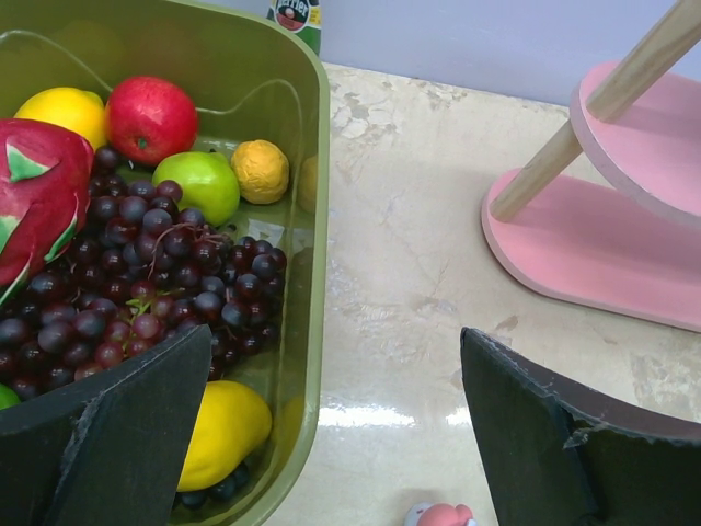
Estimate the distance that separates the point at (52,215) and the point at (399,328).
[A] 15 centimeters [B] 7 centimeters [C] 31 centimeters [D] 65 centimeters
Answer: [C] 31 centimeters
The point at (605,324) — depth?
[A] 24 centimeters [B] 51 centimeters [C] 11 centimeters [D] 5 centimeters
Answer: [B] 51 centimeters
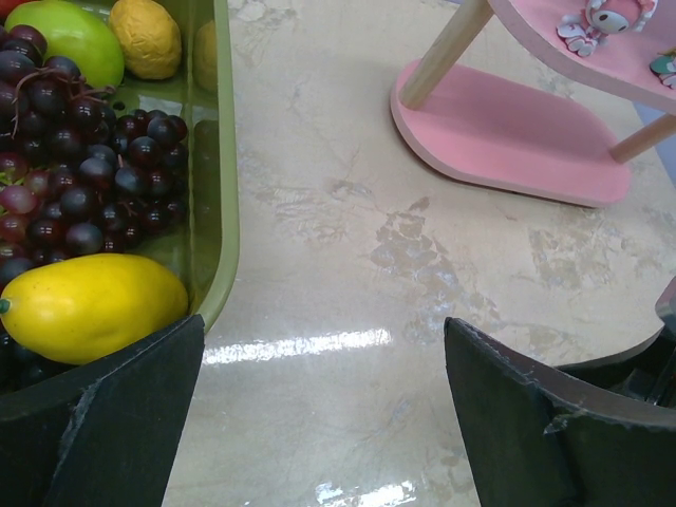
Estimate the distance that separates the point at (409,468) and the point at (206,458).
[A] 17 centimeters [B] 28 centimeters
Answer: [A] 17 centimeters
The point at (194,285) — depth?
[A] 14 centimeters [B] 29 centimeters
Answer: [B] 29 centimeters
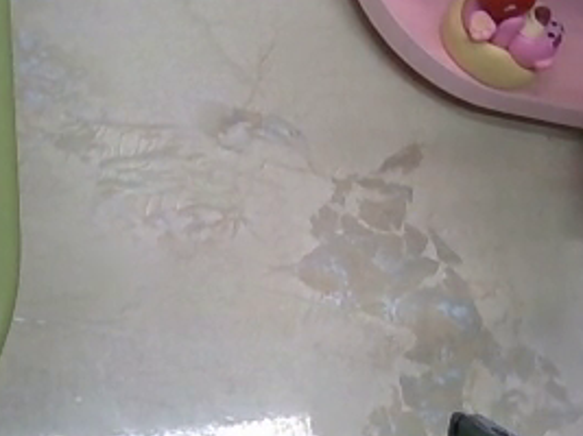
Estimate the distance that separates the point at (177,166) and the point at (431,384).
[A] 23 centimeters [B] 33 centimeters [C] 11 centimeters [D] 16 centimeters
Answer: [D] 16 centimeters
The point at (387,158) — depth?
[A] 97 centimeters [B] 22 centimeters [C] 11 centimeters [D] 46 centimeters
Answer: [D] 46 centimeters
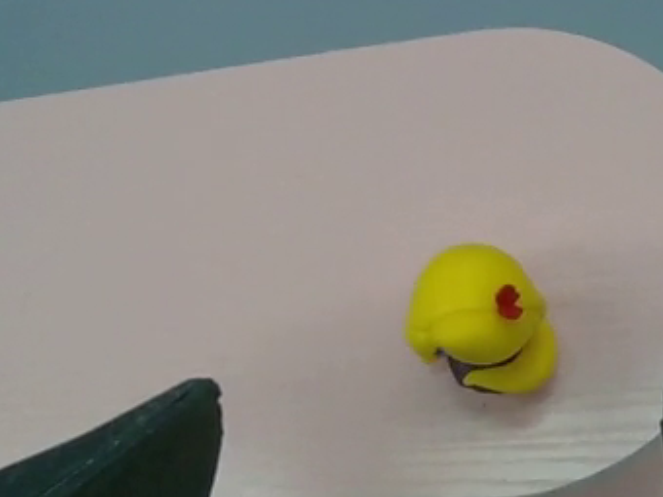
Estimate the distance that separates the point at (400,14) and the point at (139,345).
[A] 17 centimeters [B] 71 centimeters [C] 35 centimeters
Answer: [C] 35 centimeters
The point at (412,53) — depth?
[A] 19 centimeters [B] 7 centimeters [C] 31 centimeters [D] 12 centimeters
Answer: [C] 31 centimeters
